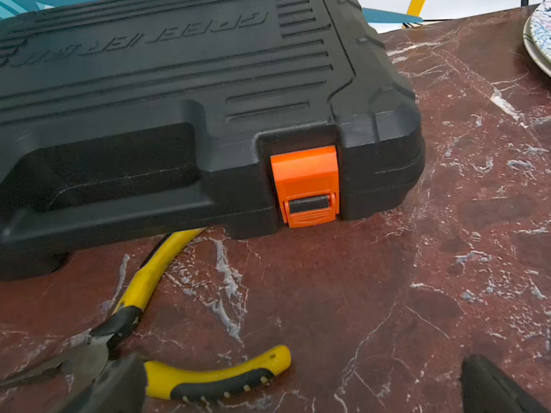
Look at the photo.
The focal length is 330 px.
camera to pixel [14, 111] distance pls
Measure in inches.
9.2 in
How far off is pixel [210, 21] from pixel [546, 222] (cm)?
28.7 cm
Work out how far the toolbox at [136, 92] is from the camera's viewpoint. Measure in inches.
8.7 in
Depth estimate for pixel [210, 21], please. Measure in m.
0.274 m
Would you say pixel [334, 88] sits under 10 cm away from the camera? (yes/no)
no
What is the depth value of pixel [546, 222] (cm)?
20.0 cm
